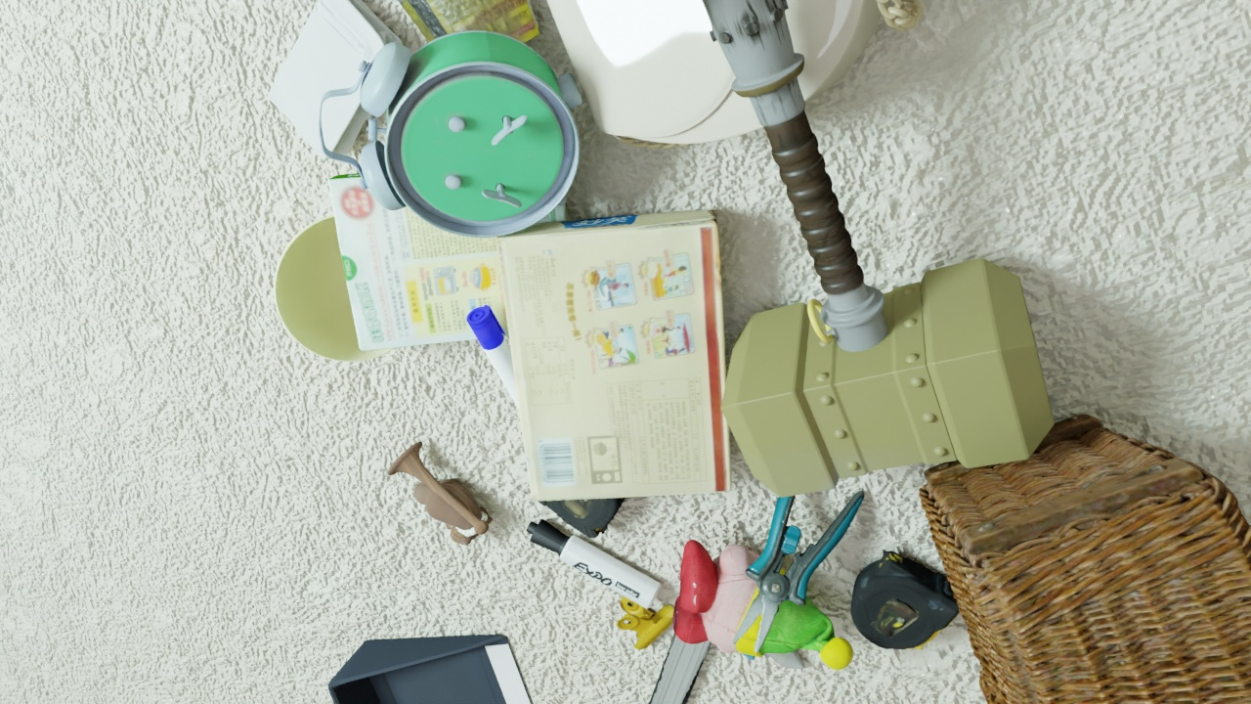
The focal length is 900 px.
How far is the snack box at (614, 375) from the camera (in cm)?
66.0
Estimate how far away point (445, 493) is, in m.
0.78
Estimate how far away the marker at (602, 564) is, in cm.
77.8
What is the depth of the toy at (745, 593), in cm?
70.9
